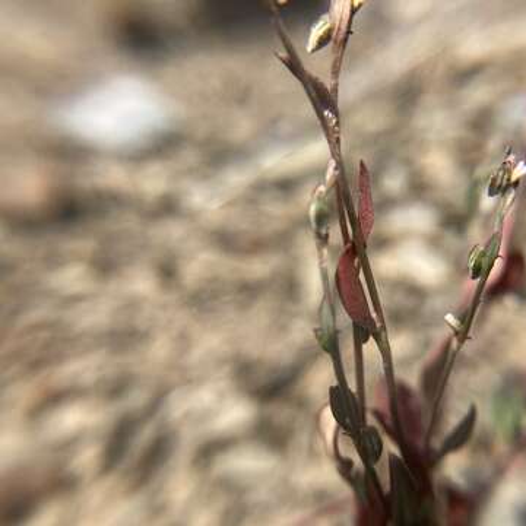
The estimate for the length of the slender plant stem located at (342, 376) is two centimetres.
The distance from the camera to the green leaf located at (509, 412) is fifteen centimetres.
Going straight from the green leaf located at (509, 412) to the flower bud located at (319, 212) covers five centimetres.
From the lens, the slender plant stem located at (342, 376) is about twelve centimetres away.
